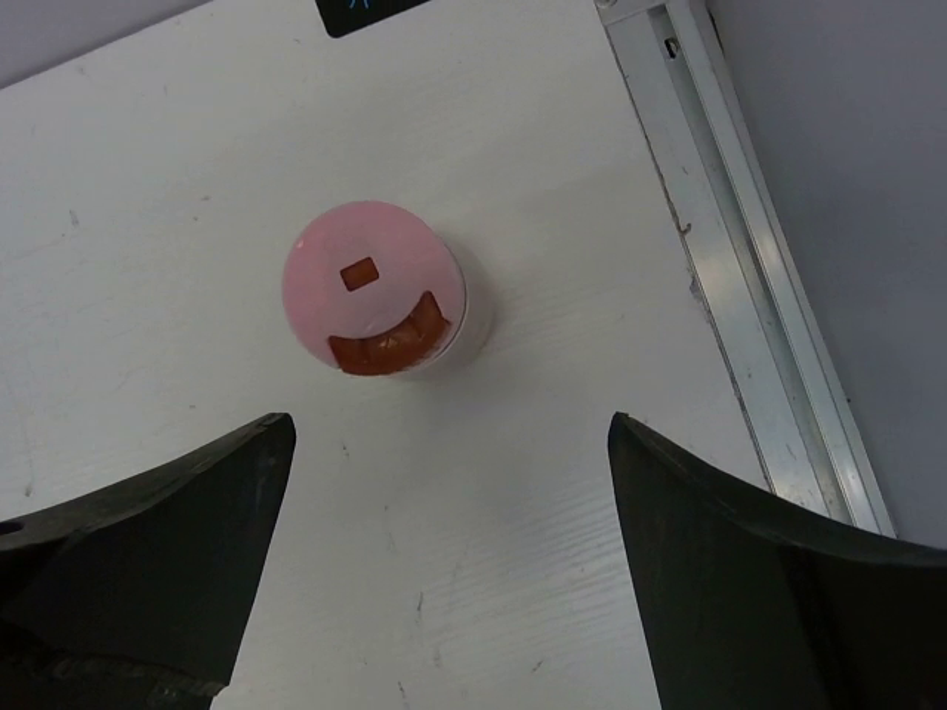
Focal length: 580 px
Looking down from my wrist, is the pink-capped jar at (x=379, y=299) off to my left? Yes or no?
Yes
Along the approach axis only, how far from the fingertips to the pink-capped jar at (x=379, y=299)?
Approx. 2.8 cm
